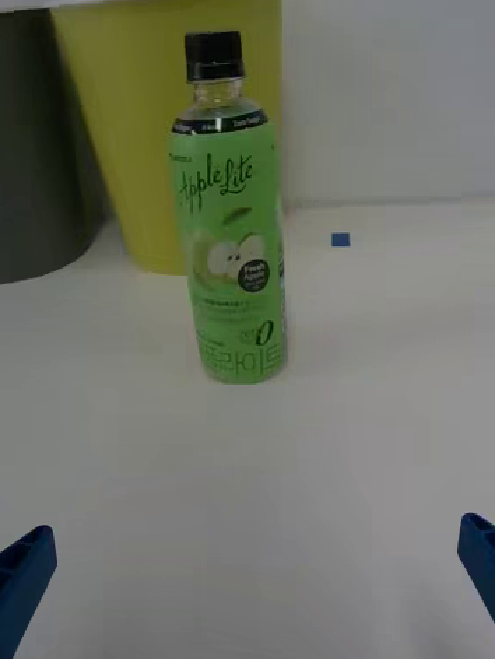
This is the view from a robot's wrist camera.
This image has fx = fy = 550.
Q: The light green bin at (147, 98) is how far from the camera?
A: 45.2 cm
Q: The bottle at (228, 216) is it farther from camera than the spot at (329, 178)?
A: no
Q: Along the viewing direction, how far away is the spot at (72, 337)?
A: 45.3 cm
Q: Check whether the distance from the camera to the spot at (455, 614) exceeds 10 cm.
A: yes
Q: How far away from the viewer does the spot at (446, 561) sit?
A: 23.8 cm
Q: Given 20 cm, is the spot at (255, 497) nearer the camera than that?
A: no
